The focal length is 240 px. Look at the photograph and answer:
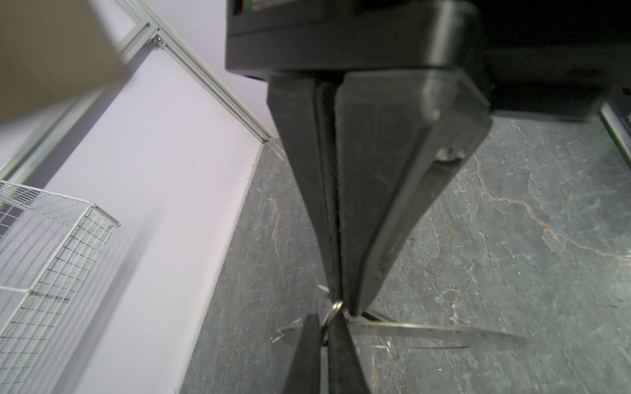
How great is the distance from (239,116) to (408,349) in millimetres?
727

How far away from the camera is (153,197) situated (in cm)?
55.2

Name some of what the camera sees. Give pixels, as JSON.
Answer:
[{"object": "key ring", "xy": [436, 331]}]

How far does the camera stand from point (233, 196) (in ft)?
2.381

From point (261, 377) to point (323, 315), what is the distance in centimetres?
14.4

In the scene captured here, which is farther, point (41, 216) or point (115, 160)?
point (115, 160)

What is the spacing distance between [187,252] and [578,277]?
2.243 feet

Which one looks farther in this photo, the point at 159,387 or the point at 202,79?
the point at 202,79

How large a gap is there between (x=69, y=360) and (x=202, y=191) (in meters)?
0.375

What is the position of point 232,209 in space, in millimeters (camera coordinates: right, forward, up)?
(-243, 711, -35)

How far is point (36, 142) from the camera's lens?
0.390m

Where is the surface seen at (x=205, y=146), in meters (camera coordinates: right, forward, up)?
(-0.307, 0.673, 0.134)

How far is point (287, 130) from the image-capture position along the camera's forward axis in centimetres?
7.1

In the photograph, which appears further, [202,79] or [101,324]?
[202,79]

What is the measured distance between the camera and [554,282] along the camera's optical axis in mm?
262

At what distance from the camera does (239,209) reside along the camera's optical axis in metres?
0.697

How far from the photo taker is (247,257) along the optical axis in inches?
22.60

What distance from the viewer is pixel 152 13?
56.5 cm
